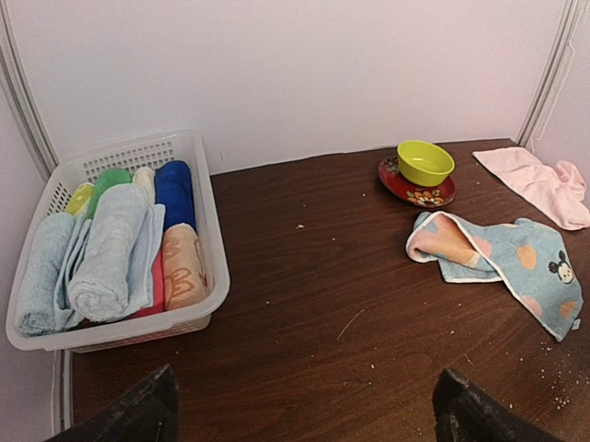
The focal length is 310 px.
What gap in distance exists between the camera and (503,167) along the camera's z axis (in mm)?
646

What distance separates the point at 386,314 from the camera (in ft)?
1.250

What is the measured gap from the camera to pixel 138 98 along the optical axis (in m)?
0.417

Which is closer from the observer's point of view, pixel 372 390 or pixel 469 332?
pixel 372 390

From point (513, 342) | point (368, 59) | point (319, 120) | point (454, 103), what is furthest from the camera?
point (454, 103)

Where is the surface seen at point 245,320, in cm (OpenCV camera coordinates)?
(-7.0, 11.1, 36.6)

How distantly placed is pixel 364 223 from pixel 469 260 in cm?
17.7

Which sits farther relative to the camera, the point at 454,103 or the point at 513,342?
the point at 454,103

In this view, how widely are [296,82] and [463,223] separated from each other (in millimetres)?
366

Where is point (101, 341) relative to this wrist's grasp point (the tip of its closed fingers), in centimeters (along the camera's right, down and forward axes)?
(-18.6, 4.9, 14.0)

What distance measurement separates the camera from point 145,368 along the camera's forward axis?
310 mm

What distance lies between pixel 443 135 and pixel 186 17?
624 millimetres

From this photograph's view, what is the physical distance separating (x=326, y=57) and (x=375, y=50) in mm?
96

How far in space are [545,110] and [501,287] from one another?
0.659 m

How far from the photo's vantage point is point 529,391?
0.296m

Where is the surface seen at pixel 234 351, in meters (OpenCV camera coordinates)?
(-0.080, 0.141, 0.338)

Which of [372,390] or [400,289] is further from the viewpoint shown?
[400,289]

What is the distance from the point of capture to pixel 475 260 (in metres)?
0.420

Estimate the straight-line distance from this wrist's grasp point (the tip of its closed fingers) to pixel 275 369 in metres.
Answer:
0.256

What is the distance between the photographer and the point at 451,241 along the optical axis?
1.415 ft

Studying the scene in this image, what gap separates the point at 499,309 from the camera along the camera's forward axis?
0.385 metres

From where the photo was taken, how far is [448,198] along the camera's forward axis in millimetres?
529

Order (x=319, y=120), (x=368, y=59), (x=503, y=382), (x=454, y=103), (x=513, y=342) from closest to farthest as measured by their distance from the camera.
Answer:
(x=503, y=382) → (x=513, y=342) → (x=368, y=59) → (x=319, y=120) → (x=454, y=103)

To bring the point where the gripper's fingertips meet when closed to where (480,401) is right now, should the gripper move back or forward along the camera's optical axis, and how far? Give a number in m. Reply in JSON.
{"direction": "back", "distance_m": 0.026}

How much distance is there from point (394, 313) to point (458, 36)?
0.561 metres

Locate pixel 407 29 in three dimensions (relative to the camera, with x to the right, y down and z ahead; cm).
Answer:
(19.3, -37.2, 46.9)

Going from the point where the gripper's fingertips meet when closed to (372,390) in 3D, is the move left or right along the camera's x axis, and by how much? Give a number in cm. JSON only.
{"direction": "right", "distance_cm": 7.7}
